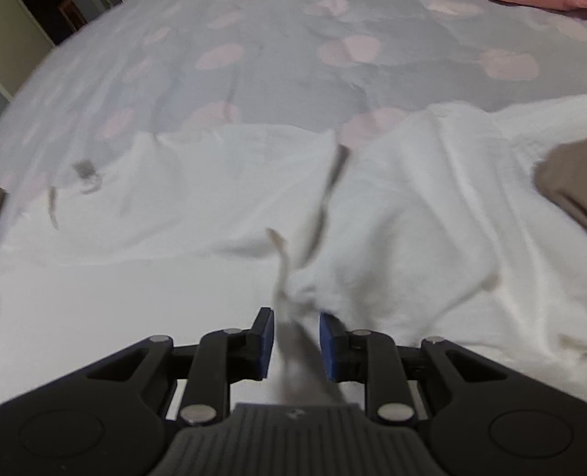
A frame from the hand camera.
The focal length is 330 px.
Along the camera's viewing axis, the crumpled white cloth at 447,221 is 16 cm out.
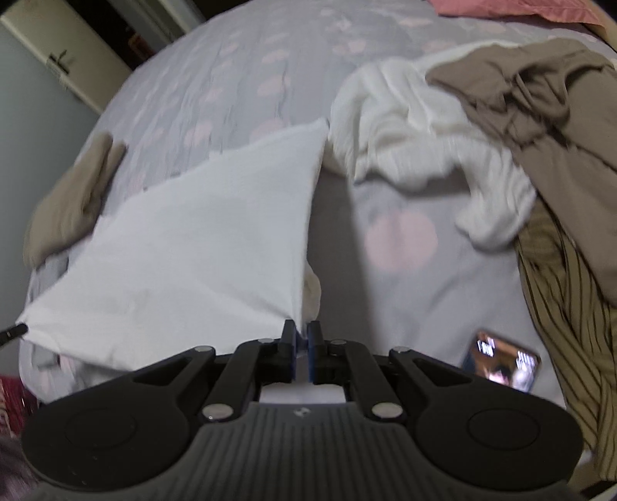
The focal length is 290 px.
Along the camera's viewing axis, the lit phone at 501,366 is 19 cm out.
